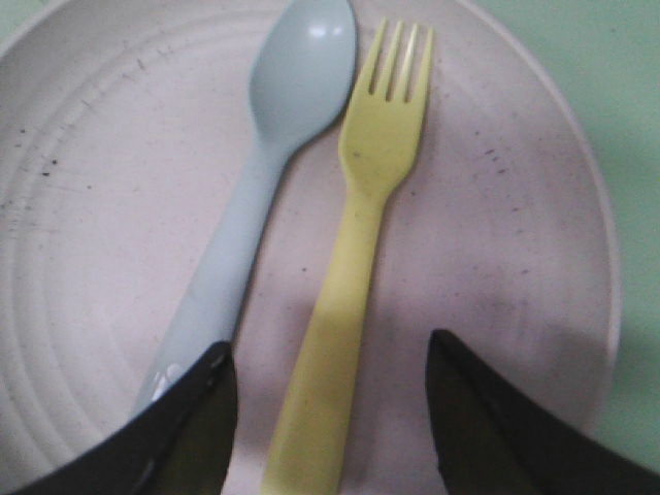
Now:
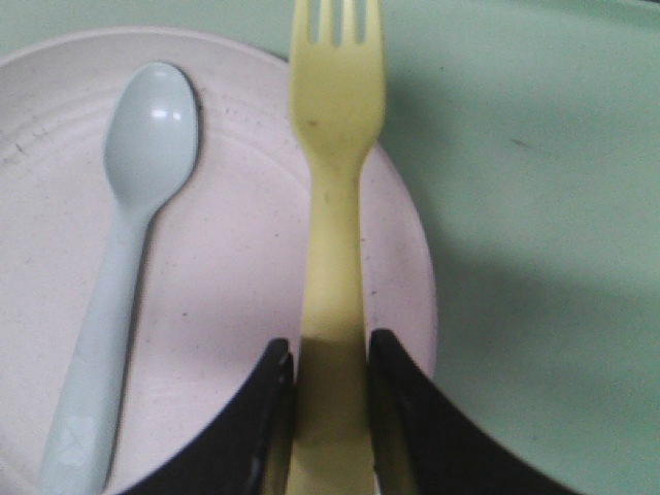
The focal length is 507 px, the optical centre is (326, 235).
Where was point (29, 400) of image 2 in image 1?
[128, 336]
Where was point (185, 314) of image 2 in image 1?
[308, 269]
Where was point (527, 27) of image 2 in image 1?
out of view
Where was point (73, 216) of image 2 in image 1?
[205, 144]
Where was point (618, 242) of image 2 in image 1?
out of view
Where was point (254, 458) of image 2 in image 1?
on the gripper
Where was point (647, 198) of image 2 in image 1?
out of view
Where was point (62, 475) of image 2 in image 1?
hidden
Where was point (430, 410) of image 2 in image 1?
on the gripper
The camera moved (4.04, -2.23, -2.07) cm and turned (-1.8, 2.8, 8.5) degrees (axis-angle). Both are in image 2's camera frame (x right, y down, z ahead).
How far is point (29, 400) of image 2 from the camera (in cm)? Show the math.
In image 1: (128, 336)
Lens distortion: small
With the camera's turn undone = (128, 336) rotated by (1.8, -2.8, -8.5) degrees = (117, 352)
Disparity in x = 117 - 29 = 88 px
Pixels from centre = 117 - 326 = -209 px
Depth = (focal length × move right - pixels from centre × move ahead) / disparity = (507 × 4.04 - (-209) × (-2.07)) / 88 = (2048.28 - 432.63) / 88 = 1615.65 / 88 = 18.4 cm
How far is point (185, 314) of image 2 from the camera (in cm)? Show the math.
In image 1: (308, 269)
Lens distortion: small
With the camera's turn undone = (308, 269) rotated by (1.8, -2.8, -8.5) degrees = (287, 257)
Disparity in x = 287 - 185 = 102 px
Pixels from centre = 287 - 326 = -39 px
Depth = (focal length × move right - pixels from centre × move ahead) / disparity = (507 × 4.04 - (-39) × (-2.07)) / 102 = (2048.28 - 80.73) / 102 = 1967.55 / 102 = 19.3 cm
